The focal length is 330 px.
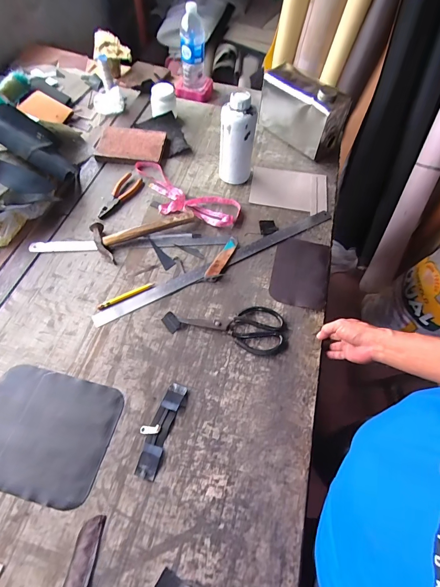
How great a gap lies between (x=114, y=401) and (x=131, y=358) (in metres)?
0.085

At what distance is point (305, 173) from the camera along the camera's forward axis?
3.149 ft

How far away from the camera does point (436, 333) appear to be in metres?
1.262

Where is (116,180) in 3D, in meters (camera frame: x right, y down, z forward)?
(-0.289, -0.315, 0.914)

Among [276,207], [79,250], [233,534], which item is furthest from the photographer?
[276,207]

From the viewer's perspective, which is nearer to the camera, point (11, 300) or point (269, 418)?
point (269, 418)

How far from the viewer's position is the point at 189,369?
2.044 feet

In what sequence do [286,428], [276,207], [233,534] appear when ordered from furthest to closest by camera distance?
[276,207] > [286,428] > [233,534]

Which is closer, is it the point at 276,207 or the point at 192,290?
the point at 192,290

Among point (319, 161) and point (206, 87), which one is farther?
point (206, 87)

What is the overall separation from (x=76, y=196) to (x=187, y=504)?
770 millimetres

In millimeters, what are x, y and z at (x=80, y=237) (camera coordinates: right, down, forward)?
(-339, -137, 794)

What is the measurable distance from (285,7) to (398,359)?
6.319 feet

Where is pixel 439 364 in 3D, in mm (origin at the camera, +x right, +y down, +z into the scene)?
(321, 104, 478)

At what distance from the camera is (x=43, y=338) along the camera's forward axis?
2.113 ft

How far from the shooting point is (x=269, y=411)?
0.589 metres

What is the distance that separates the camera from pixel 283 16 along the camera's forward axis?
5.592 ft

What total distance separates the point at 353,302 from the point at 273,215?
1303 mm

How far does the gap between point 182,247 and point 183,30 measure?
804mm

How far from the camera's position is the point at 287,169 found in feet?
3.198

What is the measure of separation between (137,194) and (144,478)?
678 millimetres

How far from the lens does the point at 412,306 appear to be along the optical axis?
1.269 metres

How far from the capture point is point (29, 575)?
45.2 cm
